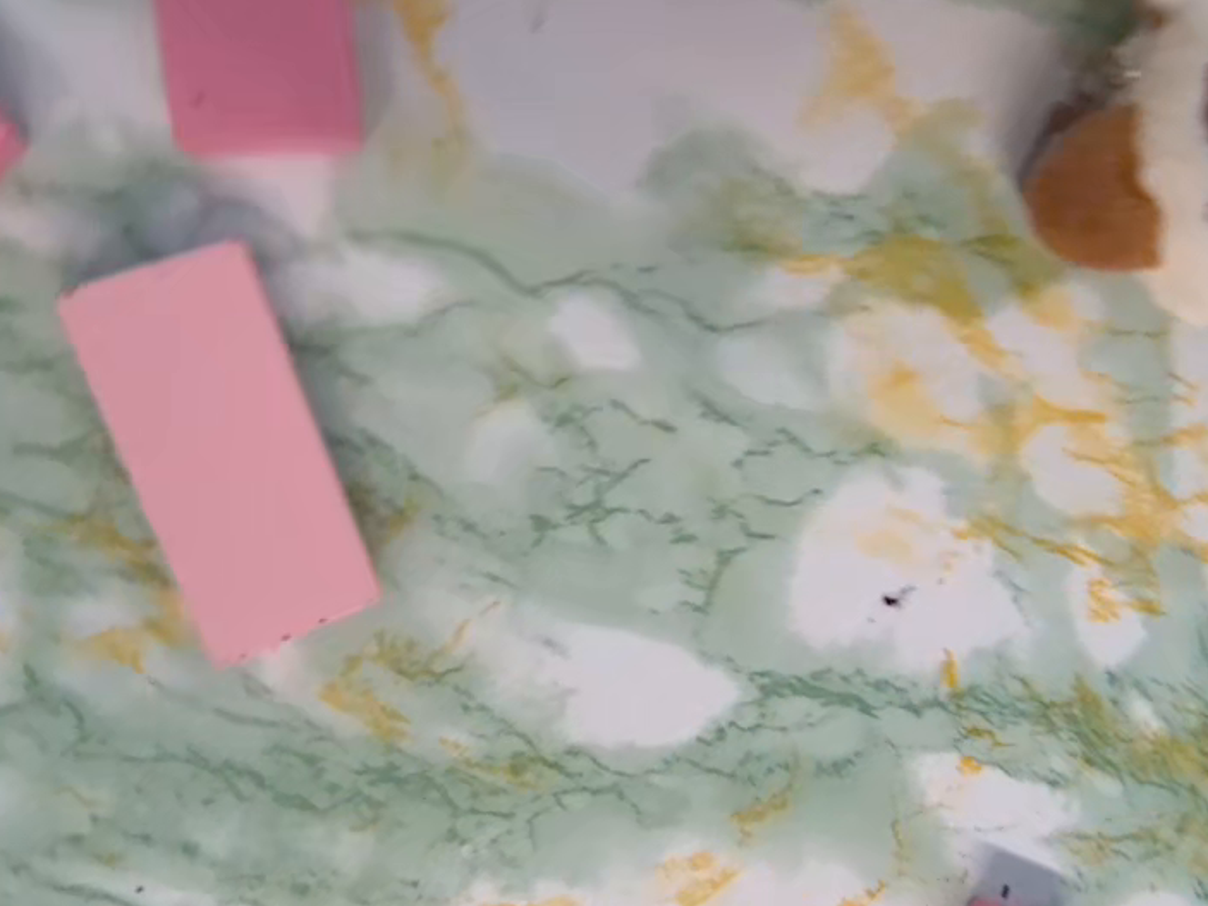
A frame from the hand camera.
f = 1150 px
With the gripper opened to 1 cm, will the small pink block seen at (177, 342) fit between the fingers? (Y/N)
N
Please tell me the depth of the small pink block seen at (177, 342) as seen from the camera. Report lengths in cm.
18.0 cm
